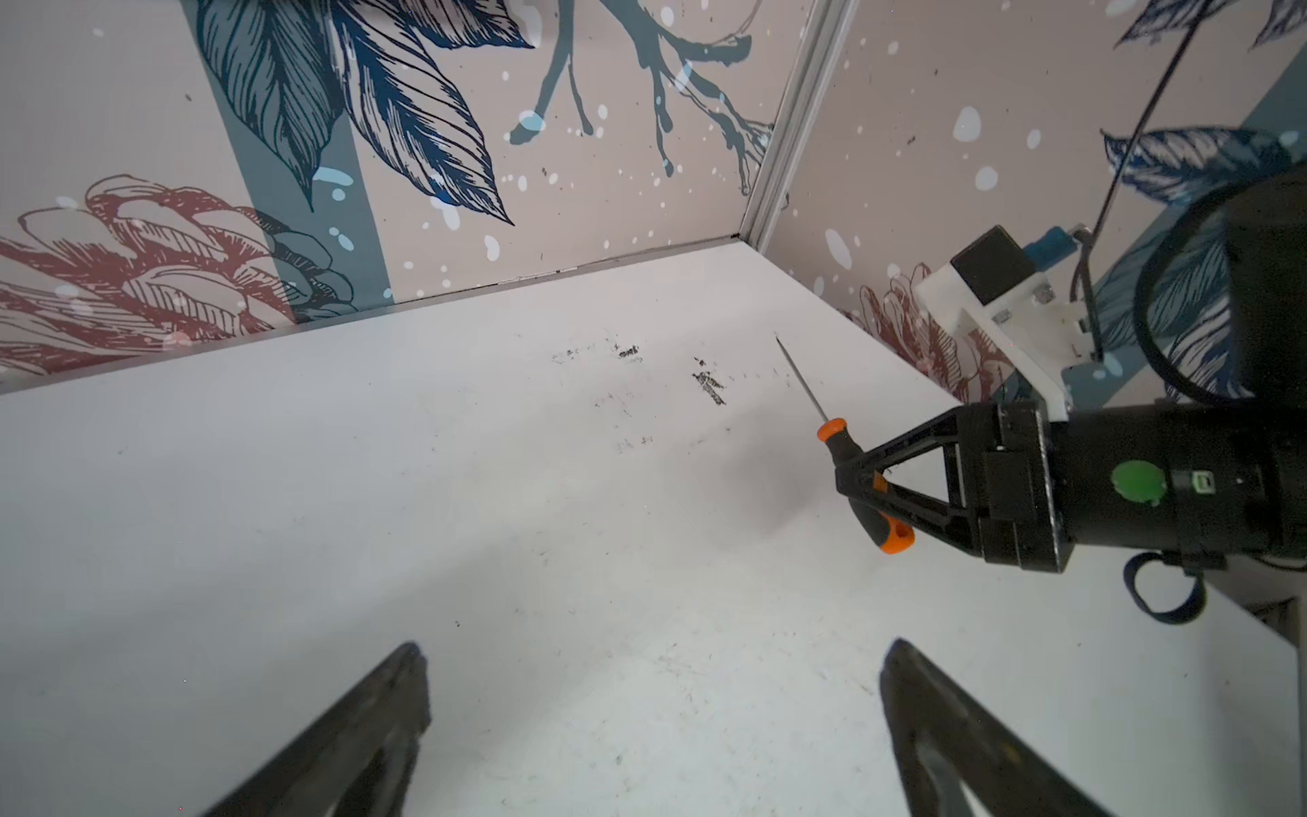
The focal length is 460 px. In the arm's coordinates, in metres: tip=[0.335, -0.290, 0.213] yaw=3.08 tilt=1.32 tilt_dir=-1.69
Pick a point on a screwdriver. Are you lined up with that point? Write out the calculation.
Screwdriver: pixel (892, 534)
Going straight down, the gripper lands: below the image
Gap right in the image ≈ 0.162 m
Gap up in the image ≈ 0.107 m
Image right, in the arm's axes = (cos(yaw), sin(yaw)) = (cos(3.08), sin(3.08)) = (-0.998, 0.062)
Image up, in the arm's axes = (-sin(yaw), cos(yaw)) = (-0.062, -0.998)
Move = gap right * image right + gap up * image up = 0.162 * (-0.998, 0.062) + 0.107 * (-0.062, -0.998) = (-0.168, -0.097) m
Goal = tip + move = (0.335, -0.290) + (-0.168, -0.097) = (0.167, -0.387) m
Length of the move = sqrt((-0.168)^2 + (-0.097)^2) = 0.194 m
Lined up (within 0.02 m)? 0.194 >= 0.02, so no
